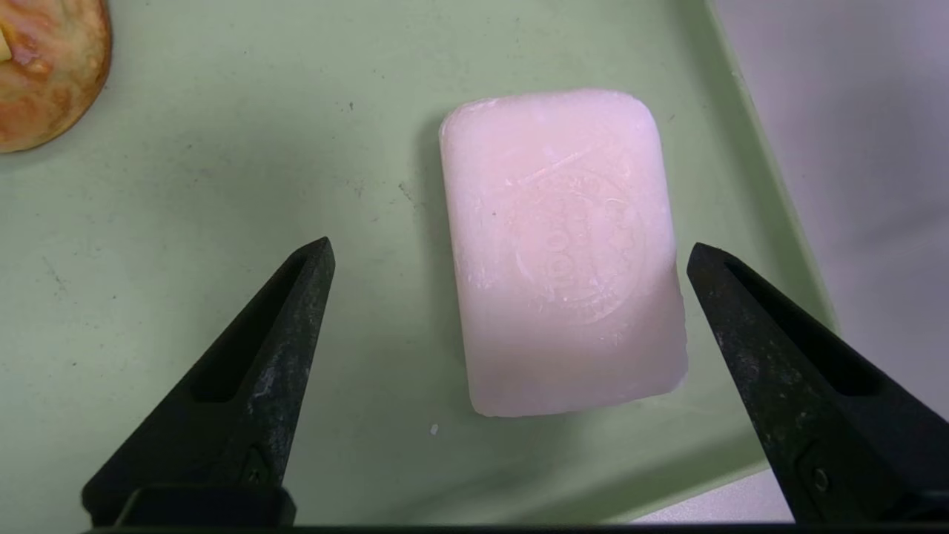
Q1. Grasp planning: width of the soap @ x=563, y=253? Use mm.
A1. Around 59 millimetres across.

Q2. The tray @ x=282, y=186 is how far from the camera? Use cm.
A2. Maybe 15.2 centimetres.

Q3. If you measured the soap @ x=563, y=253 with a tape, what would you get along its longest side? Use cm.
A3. around 8.4 centimetres

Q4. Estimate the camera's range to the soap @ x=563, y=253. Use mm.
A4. Maybe 125 millimetres.

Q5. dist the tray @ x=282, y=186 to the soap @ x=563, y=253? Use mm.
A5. I get 91 millimetres.

